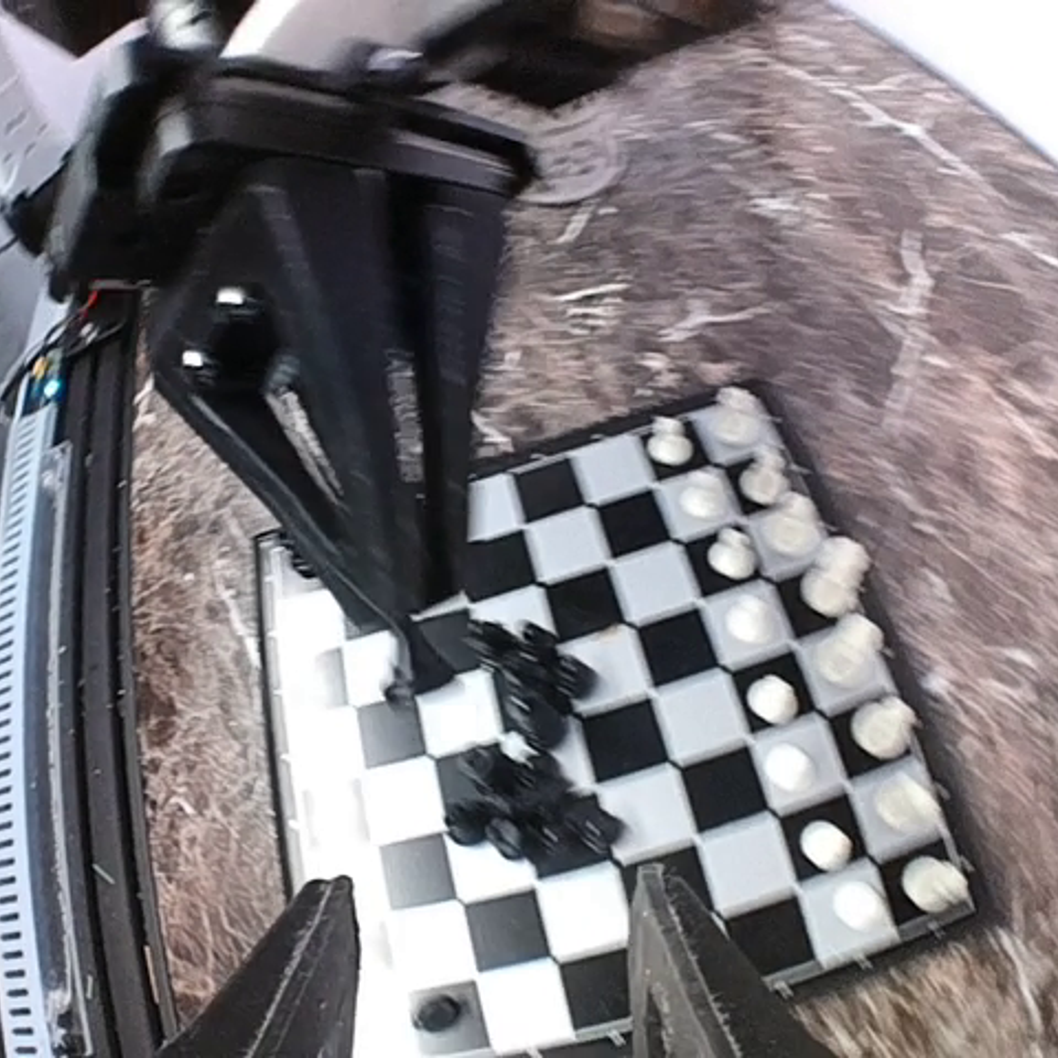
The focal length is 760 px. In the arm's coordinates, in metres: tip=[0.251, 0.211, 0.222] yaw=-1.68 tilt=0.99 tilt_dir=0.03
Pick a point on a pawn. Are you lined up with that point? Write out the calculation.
Pawn: pixel (671, 446)
Spot straight below the gripper: (603, 920)
Error right in the picture ≈ 0.045 m
Error up in the picture ≈ 0.208 m
Picture right, in the arm's axes = (cos(yaw), sin(yaw)) = (cos(-1.68), sin(-1.68)) = (-0.109, -0.994)
Picture up, in the arm's axes = (-sin(yaw), cos(yaw)) = (0.994, -0.109)
Move = error right × picture right + error up × picture up = 0.045 × (-0.109, -0.994) + 0.208 × (0.994, -0.109) = (0.202, -0.067) m
New position = tip + move = (0.251, 0.211) + (0.202, -0.067) = (0.453, 0.144) m
Length of the move = √(0.202² + (-0.067)²) = 0.213 m
Lined up (within 0.02 m)? 0.213 ≥ 0.02, so no
